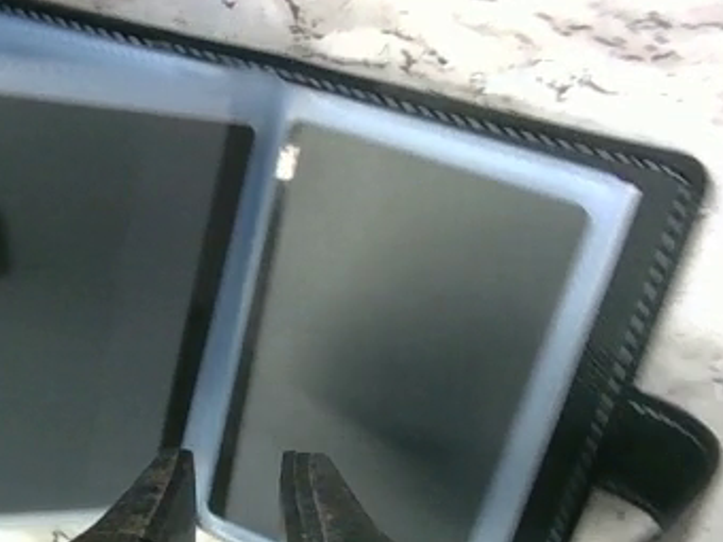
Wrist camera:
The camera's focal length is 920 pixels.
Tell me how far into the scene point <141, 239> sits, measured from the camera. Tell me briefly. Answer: Looks like 164 mm.
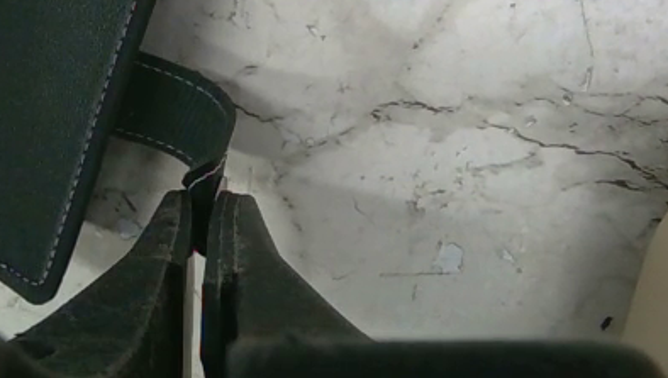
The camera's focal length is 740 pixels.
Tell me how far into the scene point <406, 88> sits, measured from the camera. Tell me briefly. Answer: Looks like 176 mm.
